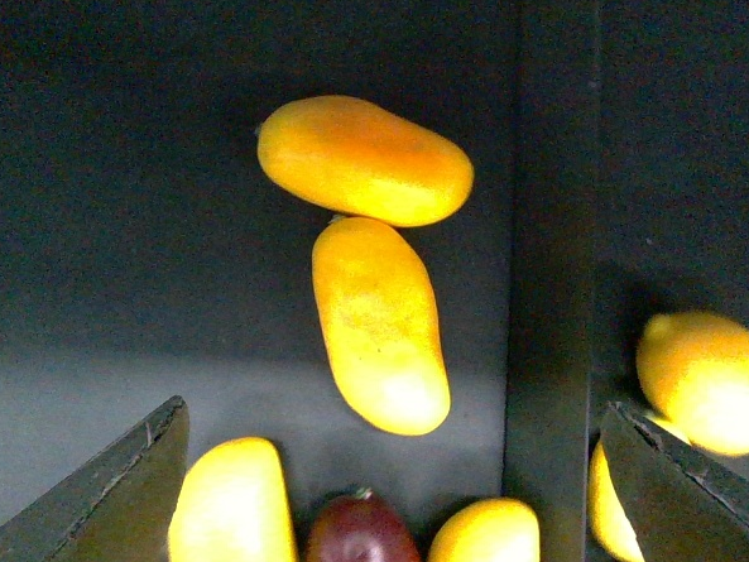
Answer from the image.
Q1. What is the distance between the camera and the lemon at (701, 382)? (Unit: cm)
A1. Roughly 25.7cm

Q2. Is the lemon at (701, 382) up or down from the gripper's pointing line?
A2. Down

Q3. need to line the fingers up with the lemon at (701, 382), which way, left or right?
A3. Right

